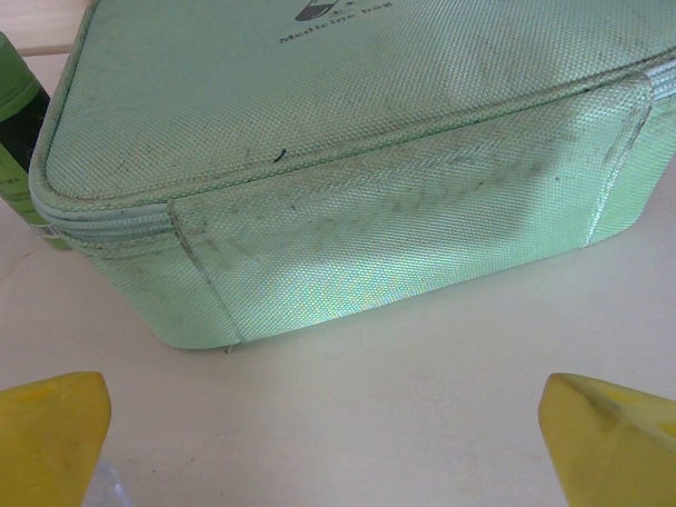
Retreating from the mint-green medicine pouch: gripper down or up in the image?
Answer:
Down.
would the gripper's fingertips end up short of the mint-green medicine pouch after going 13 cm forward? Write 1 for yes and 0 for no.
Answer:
0
